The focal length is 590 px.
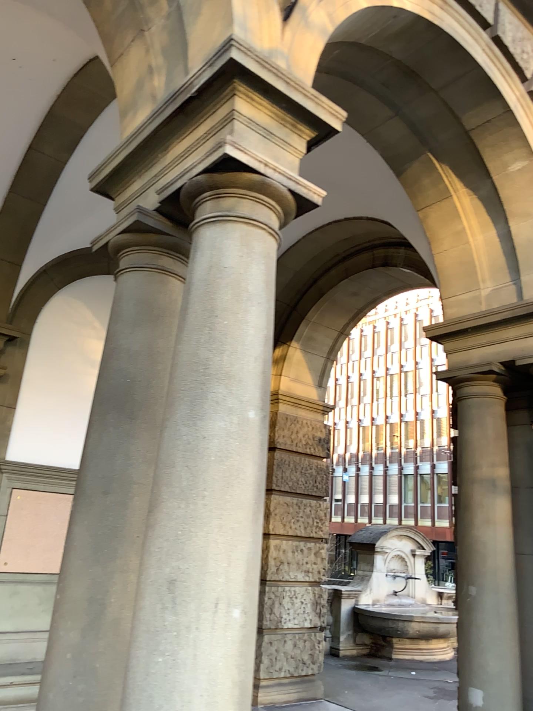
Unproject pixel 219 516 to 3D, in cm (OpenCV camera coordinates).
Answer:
(-15, 55, 191)

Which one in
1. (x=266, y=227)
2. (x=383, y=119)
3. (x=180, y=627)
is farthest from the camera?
(x=383, y=119)

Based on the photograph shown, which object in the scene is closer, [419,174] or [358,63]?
[358,63]

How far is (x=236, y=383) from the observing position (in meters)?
2.06

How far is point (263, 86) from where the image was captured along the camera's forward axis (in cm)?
235

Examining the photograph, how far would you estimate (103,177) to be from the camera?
308cm

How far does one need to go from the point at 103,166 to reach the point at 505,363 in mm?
3107

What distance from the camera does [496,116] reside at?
4.15 meters

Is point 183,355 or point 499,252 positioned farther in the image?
point 499,252

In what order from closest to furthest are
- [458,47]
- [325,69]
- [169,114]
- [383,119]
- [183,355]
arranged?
[183,355] < [169,114] < [458,47] < [325,69] < [383,119]

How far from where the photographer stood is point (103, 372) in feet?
8.73

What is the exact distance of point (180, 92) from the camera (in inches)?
97.3

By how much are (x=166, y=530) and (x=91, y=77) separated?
390 centimetres

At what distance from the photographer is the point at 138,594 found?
74.6 inches

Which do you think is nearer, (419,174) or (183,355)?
(183,355)

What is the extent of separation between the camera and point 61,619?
2.31 metres

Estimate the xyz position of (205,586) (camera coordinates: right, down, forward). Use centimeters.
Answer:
(-19, 74, 184)

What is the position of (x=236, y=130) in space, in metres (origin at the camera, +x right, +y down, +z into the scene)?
(-0.12, -0.86, 2.32)

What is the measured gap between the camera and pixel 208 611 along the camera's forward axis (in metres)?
1.82

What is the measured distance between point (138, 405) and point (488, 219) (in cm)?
330

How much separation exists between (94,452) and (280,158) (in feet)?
4.80

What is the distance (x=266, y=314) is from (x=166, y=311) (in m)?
0.67

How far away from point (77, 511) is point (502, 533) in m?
3.07
